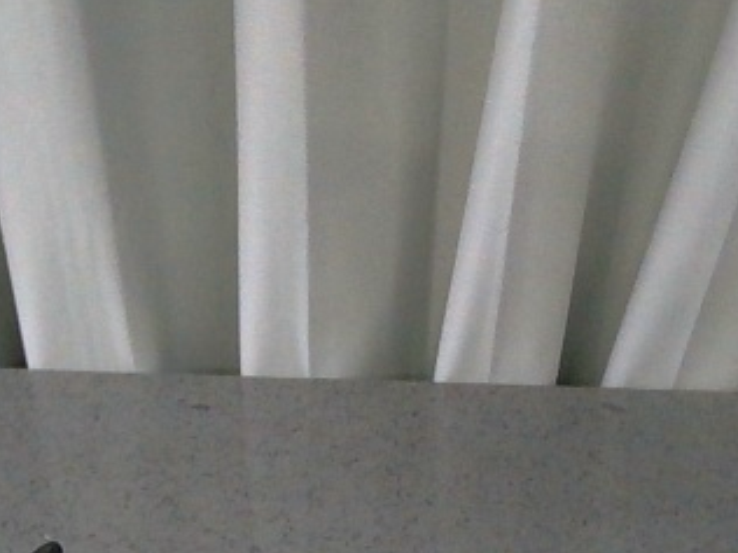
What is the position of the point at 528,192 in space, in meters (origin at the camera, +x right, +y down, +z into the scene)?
(0.095, -0.049, 0.564)

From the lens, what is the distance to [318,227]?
58.4 cm

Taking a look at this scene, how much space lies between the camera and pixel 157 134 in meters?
0.59

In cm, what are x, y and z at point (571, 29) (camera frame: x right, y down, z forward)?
(10.8, -13.1, 51.6)

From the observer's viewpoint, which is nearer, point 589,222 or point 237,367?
point 589,222

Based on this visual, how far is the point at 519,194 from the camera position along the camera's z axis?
0.56 m

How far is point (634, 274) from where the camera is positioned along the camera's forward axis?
2.029 feet

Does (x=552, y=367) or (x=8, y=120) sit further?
(x=552, y=367)

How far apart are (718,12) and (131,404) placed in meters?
0.43

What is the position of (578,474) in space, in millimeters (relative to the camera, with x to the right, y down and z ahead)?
(126, 120, 553)

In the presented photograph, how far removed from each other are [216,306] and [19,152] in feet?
0.54

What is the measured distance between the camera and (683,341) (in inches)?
24.61

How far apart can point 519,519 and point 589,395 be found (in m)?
0.15

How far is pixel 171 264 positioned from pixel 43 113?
0.13 meters

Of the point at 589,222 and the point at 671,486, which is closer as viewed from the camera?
the point at 671,486

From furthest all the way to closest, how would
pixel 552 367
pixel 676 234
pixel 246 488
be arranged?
pixel 552 367 → pixel 676 234 → pixel 246 488

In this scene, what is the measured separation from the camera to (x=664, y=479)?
54.9 centimetres

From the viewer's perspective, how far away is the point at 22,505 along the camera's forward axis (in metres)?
0.52

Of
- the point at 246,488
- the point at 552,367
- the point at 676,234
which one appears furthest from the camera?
the point at 552,367

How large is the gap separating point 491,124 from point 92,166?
23.8cm

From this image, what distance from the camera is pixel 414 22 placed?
544 millimetres

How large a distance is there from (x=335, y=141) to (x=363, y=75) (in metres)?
0.04

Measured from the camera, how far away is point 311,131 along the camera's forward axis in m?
0.55
